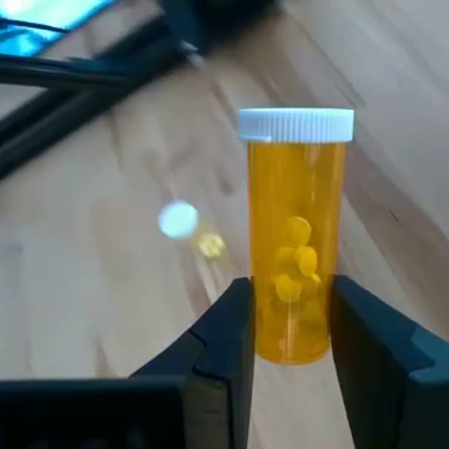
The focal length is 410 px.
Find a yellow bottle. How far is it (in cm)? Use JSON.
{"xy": [298, 137], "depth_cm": 8.6}
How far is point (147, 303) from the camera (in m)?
0.338
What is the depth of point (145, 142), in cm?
41.1
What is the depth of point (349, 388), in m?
0.085
